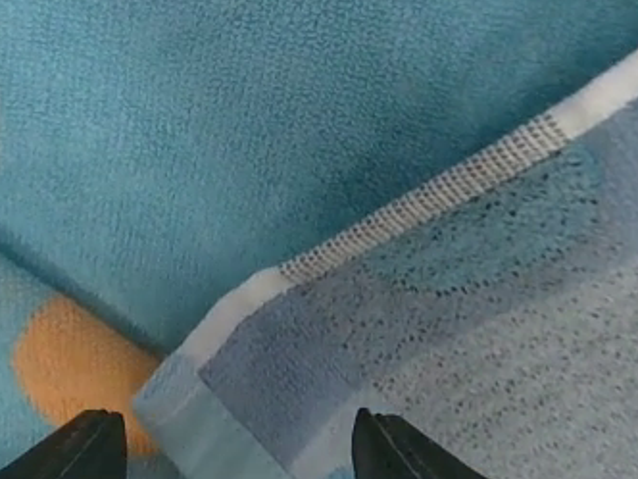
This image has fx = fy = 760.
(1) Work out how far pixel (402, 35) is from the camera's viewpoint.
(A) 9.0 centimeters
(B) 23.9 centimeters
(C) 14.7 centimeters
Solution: (C)
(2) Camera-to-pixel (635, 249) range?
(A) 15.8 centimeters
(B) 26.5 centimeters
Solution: (A)
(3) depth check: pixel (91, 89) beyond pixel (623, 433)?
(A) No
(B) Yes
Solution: (A)
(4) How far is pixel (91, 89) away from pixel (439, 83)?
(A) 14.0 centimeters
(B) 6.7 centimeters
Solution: (B)
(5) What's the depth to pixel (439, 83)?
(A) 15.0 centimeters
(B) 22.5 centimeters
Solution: (A)
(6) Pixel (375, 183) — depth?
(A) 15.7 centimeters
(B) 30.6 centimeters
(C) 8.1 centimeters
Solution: (A)
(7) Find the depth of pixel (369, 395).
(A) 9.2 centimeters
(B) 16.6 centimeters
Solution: (B)
